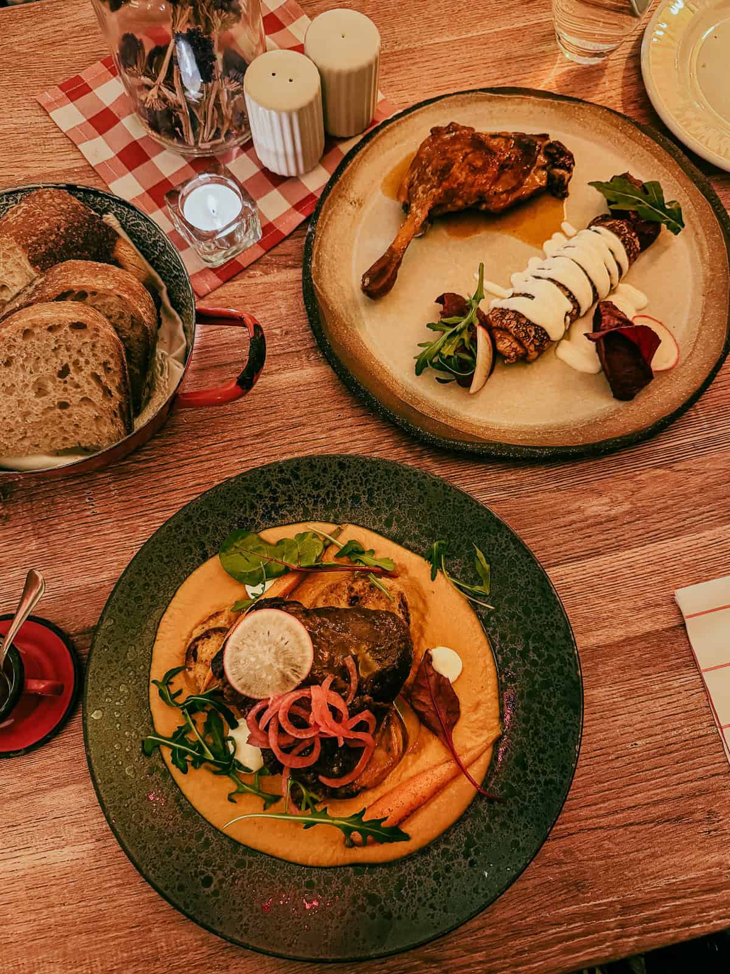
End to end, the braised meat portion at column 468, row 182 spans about 14.8 cm.
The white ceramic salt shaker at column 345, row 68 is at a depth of 58.8 cm.
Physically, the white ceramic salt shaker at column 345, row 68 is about 8.0 cm in length.
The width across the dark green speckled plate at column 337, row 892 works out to 26.8 cm.
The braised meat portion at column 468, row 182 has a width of 6.3 cm.
